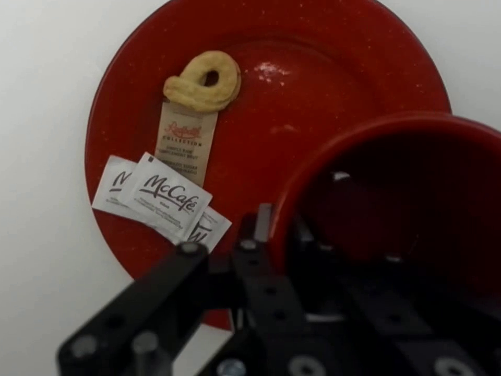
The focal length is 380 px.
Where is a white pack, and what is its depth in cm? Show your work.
Pixel: (160, 194)
Edge pixels: (131, 177), (197, 221)
Span in pixels = √((197 − 131)² + (221 − 177)²) = 79 px
Physical span ≈ 6.0 cm
Depth = focal length × physical span / span in pixels = 380 × 6.0 / 79 = 28.9 cm
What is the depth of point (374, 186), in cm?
21.0
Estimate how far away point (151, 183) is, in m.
0.29
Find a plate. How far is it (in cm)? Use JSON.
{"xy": [338, 69], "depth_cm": 27.1}
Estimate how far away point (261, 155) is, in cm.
28.8
